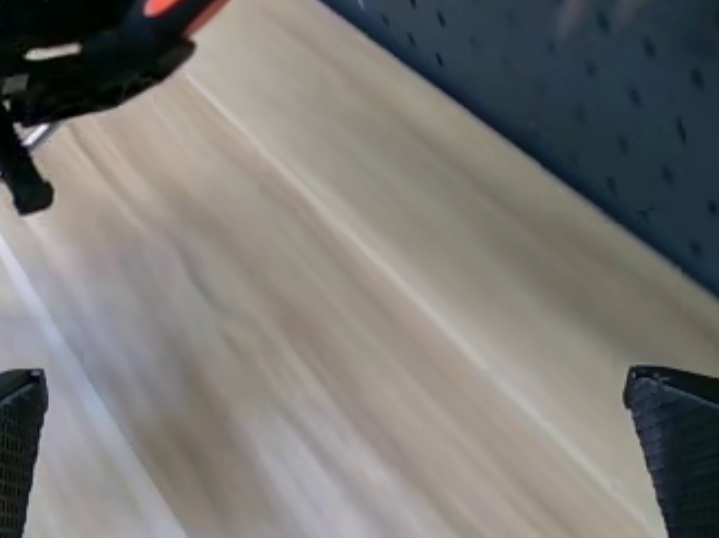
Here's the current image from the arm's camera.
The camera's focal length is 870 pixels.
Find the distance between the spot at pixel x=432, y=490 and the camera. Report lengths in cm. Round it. 33
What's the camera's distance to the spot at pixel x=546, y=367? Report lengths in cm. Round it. 37
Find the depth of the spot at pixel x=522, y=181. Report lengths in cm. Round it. 44
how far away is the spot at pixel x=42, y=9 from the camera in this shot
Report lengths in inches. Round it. 11
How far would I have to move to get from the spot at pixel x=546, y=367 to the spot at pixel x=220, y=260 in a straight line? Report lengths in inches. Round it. 6
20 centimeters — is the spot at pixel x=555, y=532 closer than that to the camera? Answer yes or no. no
